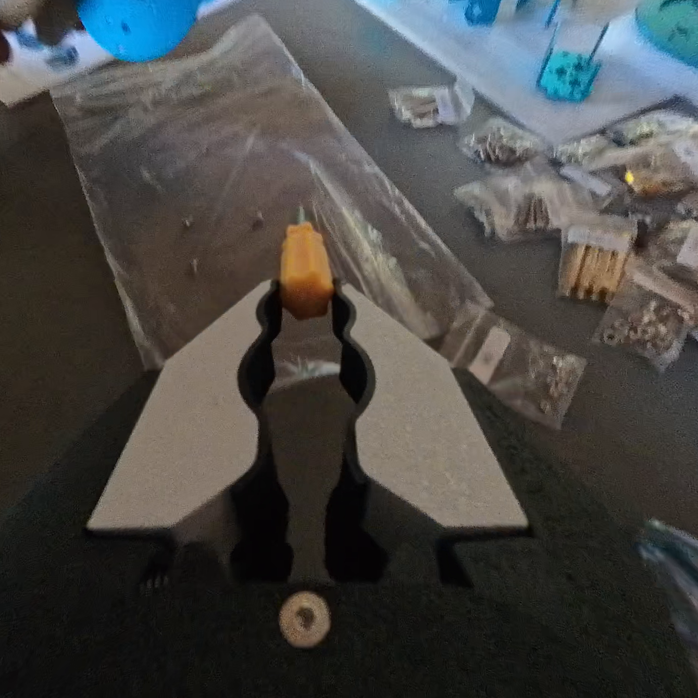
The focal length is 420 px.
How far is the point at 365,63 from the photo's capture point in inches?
12.62

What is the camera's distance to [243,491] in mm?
69

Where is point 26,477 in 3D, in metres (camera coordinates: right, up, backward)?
(-0.140, -0.055, -0.173)

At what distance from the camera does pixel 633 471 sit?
0.189 m

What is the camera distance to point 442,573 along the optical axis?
0.066 metres

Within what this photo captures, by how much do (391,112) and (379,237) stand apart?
11.7cm

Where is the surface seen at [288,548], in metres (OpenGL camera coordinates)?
(-0.025, -0.078, -0.167)

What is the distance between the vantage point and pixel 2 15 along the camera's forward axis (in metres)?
0.208

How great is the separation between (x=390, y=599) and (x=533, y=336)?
187 millimetres

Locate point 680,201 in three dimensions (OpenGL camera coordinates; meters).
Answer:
(0.189, 0.086, -0.256)

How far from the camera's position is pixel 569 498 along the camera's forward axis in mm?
72

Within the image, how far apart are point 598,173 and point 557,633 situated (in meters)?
0.283

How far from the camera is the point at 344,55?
324mm

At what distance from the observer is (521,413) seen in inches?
7.76

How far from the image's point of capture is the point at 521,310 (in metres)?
0.222

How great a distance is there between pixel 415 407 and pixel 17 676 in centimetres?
6.9

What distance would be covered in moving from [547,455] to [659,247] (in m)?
0.220
